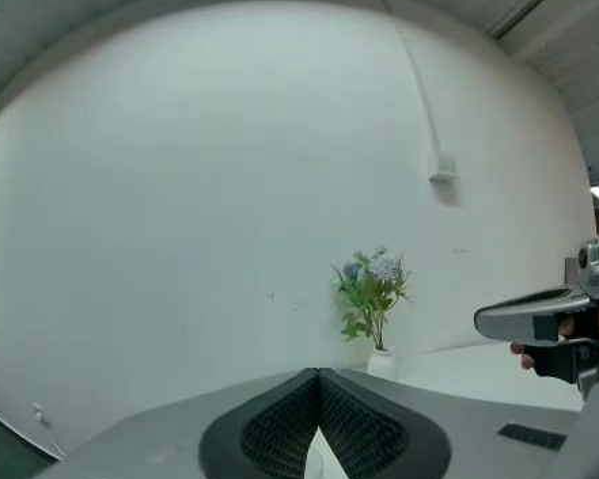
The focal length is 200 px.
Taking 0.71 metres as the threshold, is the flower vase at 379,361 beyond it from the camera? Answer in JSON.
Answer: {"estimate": false}
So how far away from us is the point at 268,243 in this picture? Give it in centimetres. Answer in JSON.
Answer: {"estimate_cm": 49.4}
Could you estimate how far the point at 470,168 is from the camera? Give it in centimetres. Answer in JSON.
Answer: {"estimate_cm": 56.6}
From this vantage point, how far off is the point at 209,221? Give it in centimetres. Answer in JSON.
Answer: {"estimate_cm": 49.2}
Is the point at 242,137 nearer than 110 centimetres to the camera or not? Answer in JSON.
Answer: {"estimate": true}
